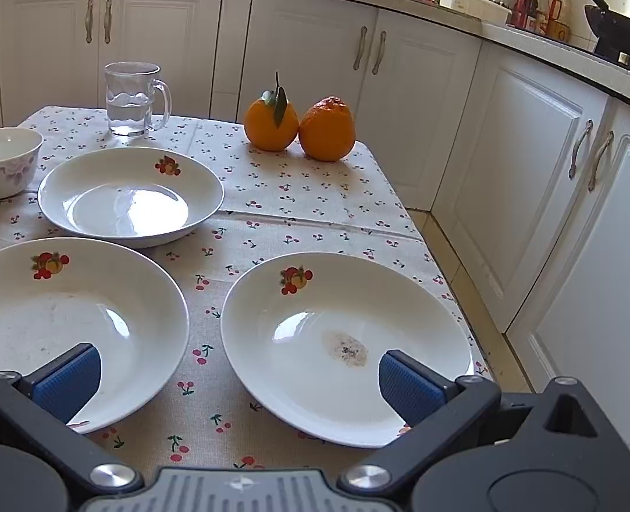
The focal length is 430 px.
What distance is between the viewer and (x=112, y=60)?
1.15 m

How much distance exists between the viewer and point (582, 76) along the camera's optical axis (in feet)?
2.67

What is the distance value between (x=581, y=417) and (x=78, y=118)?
71.3 centimetres

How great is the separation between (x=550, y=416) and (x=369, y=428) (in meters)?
0.20

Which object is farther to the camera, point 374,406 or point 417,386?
point 374,406

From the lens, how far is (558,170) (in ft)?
3.04

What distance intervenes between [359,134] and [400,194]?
0.29m

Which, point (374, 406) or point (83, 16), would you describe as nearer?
point (374, 406)

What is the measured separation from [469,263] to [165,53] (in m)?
1.15

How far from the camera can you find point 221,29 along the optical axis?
1.15 meters

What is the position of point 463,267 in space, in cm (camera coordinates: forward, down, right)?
(136.5, 3.9, 48.8)

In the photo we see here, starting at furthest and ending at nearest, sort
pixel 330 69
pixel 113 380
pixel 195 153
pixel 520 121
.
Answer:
pixel 330 69 → pixel 520 121 → pixel 195 153 → pixel 113 380

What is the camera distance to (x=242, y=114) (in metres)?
1.32

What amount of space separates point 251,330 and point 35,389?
22.5 cm

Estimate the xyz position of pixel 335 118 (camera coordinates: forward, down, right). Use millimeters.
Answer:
(588, -191, 33)

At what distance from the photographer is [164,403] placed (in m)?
0.25

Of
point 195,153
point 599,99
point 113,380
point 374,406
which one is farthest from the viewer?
point 599,99

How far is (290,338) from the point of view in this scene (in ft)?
1.04

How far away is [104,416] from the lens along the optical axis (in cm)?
20.9

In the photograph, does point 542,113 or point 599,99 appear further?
point 542,113

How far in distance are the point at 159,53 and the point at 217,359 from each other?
118.6cm

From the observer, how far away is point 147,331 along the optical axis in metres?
0.28

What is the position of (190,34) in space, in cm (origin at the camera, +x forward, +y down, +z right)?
(114.7, -67.1, -35.3)
